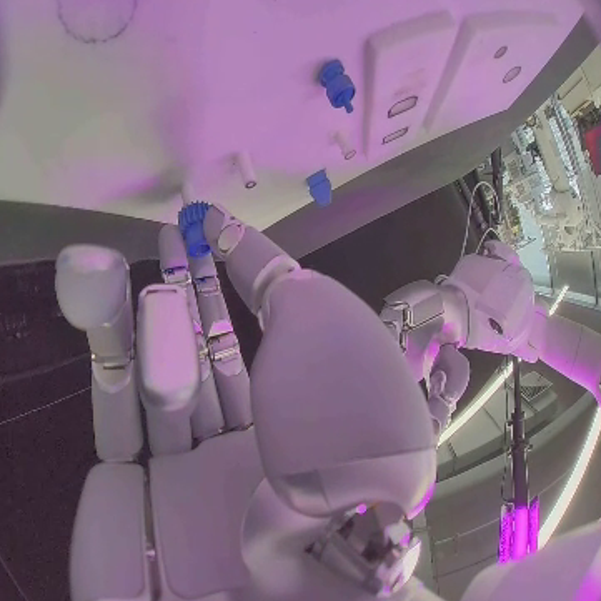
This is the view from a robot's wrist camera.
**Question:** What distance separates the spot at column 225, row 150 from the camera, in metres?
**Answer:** 0.117 m.

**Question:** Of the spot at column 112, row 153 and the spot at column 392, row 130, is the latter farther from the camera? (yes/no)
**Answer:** Yes.

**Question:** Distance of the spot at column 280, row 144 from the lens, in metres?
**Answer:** 0.136 m.

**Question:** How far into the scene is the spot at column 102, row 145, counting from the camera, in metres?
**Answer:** 0.063 m.

